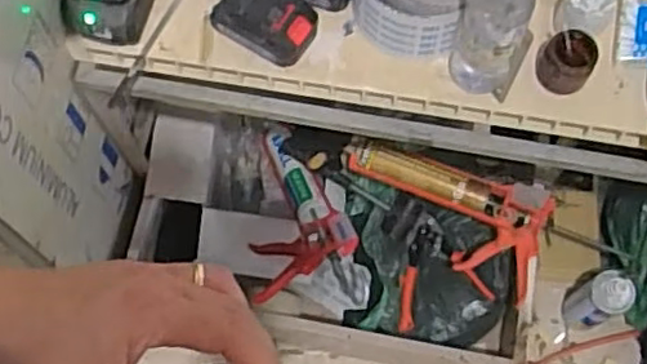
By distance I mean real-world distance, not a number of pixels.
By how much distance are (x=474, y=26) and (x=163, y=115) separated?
62.1 centimetres

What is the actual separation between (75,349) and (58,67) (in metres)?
0.64

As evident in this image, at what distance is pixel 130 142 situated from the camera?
1210 millimetres

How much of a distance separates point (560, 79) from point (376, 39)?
0.21 m

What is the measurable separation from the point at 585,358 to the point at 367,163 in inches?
18.83

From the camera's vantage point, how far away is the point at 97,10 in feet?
2.97

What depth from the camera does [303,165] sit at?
4.172 ft

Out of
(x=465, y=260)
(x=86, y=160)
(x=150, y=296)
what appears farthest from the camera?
(x=465, y=260)

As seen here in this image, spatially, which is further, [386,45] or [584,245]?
[584,245]

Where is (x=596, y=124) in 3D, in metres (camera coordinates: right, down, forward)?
(0.312, -0.065, 0.921)

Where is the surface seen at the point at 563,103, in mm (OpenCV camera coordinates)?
(276, -90, 926)

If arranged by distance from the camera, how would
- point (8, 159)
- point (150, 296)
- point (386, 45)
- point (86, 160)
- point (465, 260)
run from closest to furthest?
point (150, 296)
point (8, 159)
point (386, 45)
point (86, 160)
point (465, 260)

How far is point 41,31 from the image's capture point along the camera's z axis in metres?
0.89

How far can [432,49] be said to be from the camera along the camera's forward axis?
91.9 centimetres

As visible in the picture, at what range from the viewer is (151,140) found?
1238 mm

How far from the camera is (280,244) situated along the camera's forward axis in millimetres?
1211

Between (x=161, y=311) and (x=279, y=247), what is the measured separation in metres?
0.83

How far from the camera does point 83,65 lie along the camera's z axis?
0.97m

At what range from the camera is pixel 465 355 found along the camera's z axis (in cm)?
116.5

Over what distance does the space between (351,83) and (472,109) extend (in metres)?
0.14

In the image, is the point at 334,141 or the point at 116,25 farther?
the point at 334,141

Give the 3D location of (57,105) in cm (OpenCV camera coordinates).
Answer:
(-31.8, -9.1, 95.2)
